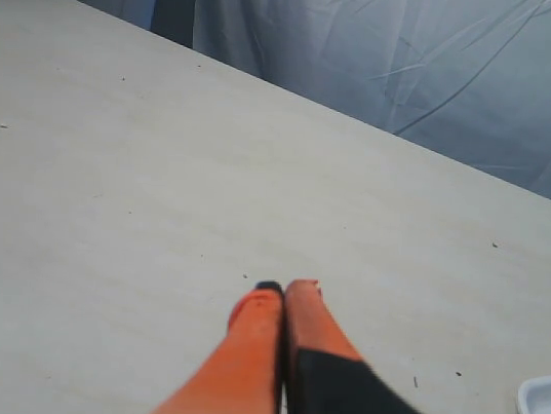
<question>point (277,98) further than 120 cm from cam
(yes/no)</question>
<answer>No.</answer>
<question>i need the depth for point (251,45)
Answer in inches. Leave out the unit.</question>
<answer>35.2</answer>
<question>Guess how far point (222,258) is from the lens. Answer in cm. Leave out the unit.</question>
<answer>38.7</answer>
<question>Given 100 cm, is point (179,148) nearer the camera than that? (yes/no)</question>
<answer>Yes.</answer>
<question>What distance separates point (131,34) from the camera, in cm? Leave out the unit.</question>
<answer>65.5</answer>
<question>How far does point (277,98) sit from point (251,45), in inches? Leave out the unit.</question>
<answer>11.3</answer>
